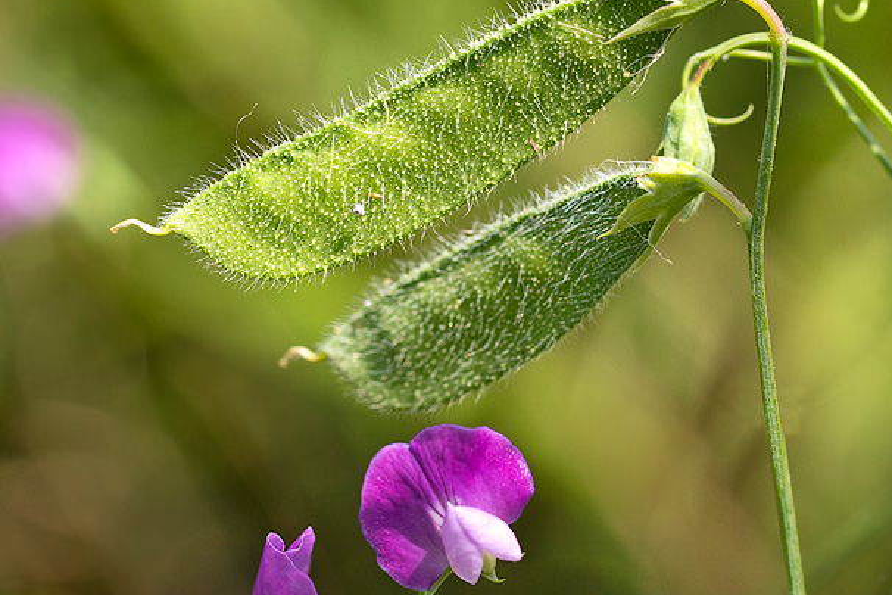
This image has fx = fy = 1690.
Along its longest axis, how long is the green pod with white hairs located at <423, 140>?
3.4 centimetres.

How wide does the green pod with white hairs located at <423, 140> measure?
1.0 centimetres.

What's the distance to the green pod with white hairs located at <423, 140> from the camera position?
11.3 centimetres.

